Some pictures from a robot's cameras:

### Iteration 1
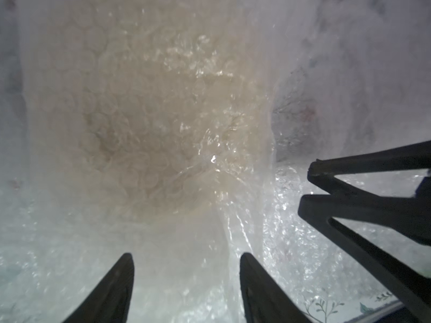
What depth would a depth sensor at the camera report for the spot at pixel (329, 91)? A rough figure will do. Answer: 15 centimeters
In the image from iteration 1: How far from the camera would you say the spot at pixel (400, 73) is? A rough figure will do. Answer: 17 centimeters
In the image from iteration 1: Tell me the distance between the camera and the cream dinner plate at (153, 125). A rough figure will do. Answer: 12 centimeters

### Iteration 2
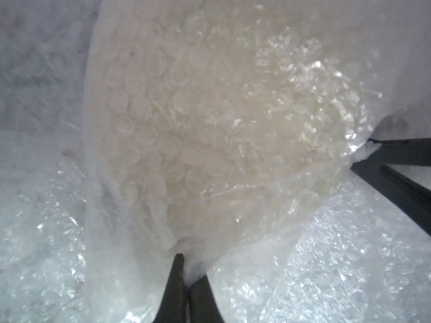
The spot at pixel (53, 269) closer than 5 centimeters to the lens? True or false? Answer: false
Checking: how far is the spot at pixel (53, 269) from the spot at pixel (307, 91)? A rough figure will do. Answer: 17 centimeters

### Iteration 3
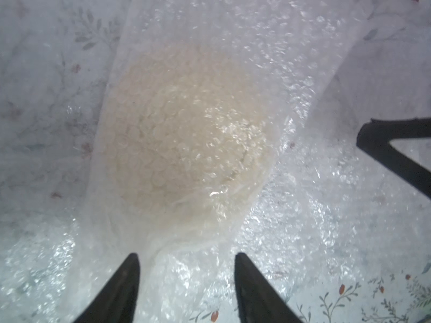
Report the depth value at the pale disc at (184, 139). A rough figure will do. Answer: 16 centimeters
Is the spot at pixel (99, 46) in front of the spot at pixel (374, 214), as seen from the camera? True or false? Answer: true
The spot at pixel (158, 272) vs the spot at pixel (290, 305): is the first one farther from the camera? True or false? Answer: false
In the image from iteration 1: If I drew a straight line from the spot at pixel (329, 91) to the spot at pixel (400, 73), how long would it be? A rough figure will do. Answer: 7 centimeters
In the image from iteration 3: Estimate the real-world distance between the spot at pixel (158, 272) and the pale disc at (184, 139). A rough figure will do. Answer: 11 centimeters
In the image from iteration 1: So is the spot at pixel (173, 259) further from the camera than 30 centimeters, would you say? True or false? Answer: false
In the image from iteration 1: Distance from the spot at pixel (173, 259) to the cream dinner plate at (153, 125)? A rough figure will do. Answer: 10 centimeters
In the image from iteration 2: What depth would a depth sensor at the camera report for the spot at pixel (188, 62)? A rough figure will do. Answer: 8 centimeters
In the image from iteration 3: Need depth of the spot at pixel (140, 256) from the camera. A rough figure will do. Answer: 15 centimeters
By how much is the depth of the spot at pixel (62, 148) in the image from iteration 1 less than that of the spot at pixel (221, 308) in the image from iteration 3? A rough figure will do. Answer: 7 centimeters
